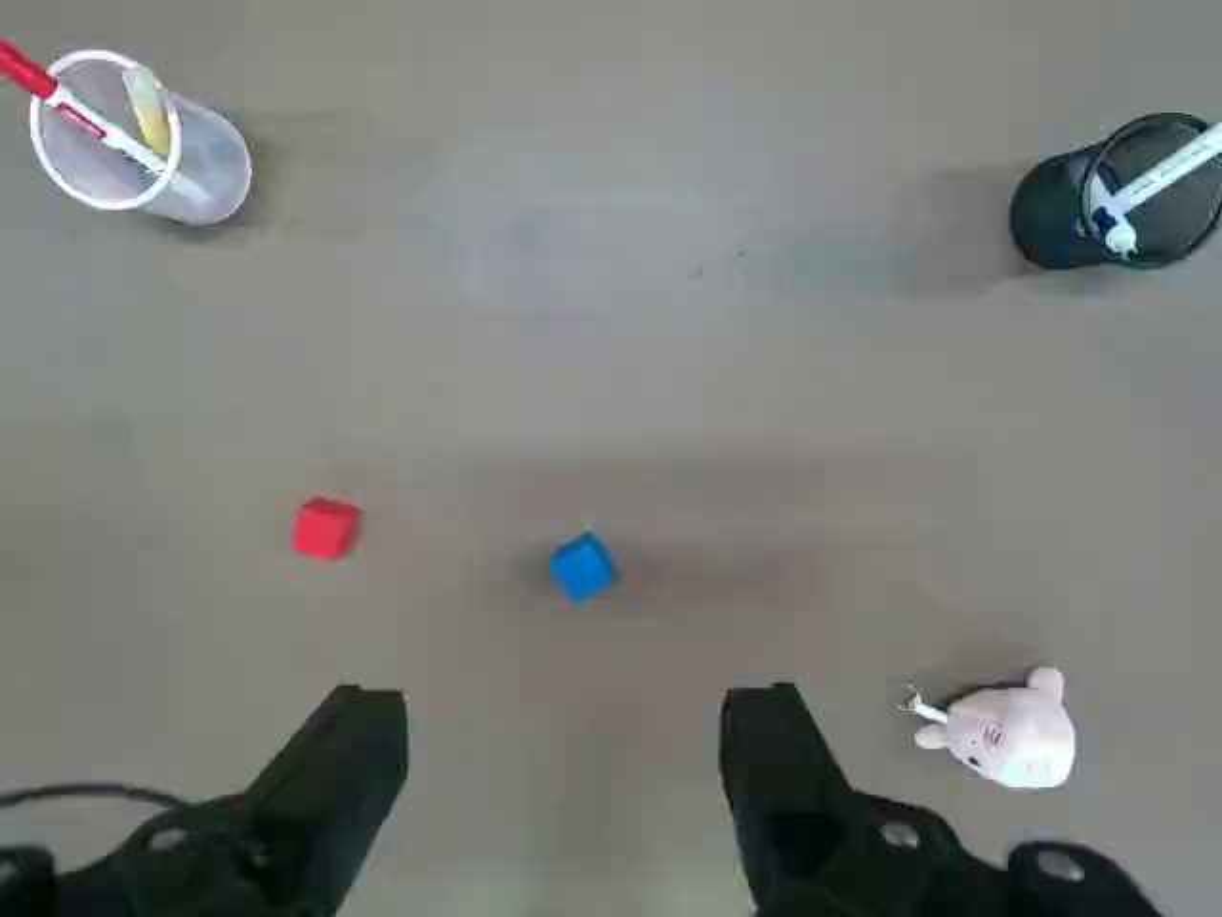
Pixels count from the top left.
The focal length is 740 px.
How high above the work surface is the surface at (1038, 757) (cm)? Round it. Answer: Measured up from the work surface, the surface at (1038, 757) is at 5 centimetres.
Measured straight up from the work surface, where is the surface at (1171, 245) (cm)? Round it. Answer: The surface at (1171, 245) is 9 centimetres above the work surface.
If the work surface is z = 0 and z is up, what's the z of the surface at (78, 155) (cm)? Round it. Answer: Measured up from the work surface, the surface at (78, 155) is at 6 centimetres.
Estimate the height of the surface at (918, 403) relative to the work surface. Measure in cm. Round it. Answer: Measured up from the work surface, the surface at (918, 403) is at 0 centimetres.
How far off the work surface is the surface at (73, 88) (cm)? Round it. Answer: The surface at (73, 88) is 7 centimetres above the work surface.
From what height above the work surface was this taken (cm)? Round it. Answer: The camera is 57 centimetres above the work surface.
